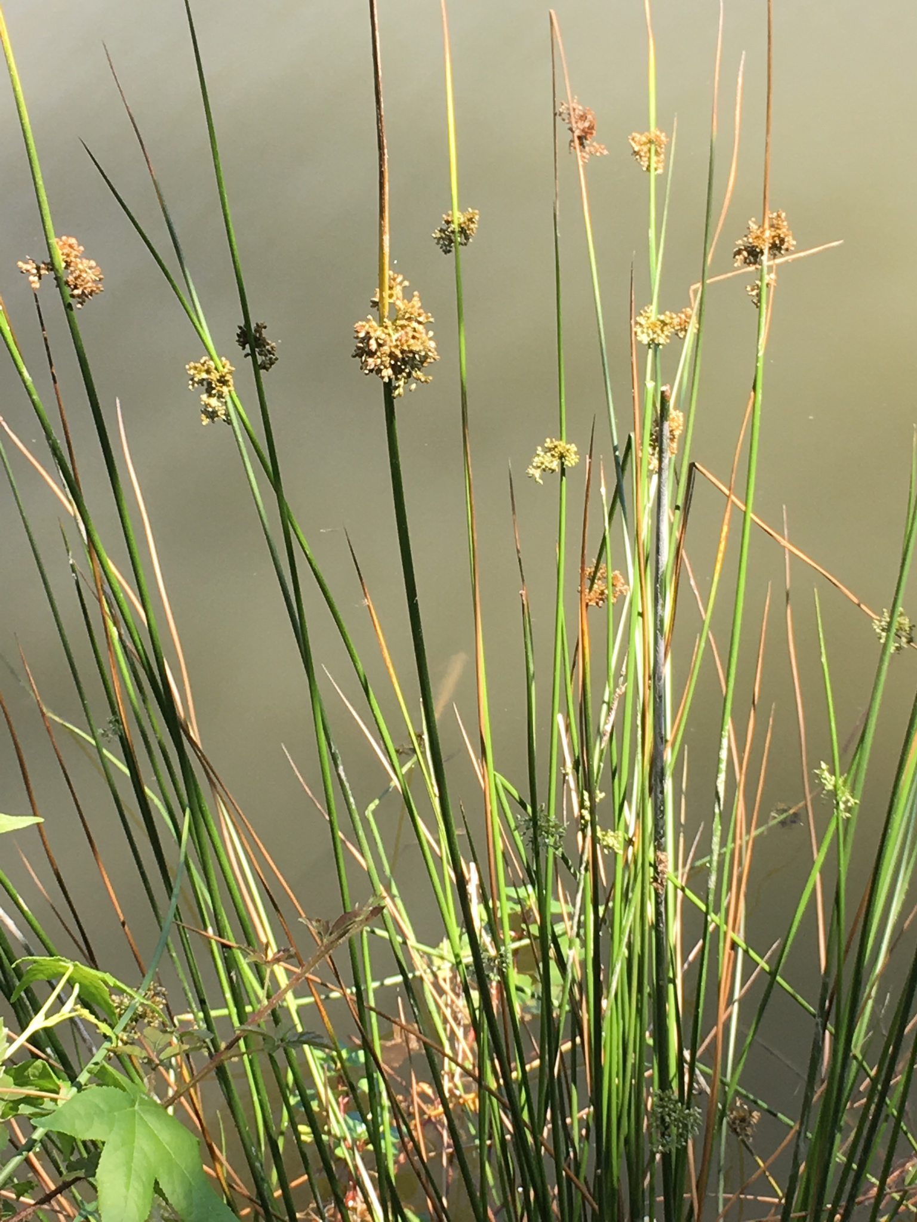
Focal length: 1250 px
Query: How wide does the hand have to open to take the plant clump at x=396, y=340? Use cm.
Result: 2.8
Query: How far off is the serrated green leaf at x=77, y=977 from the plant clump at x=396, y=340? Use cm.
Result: 26.8
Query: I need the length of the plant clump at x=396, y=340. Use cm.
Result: 4.4
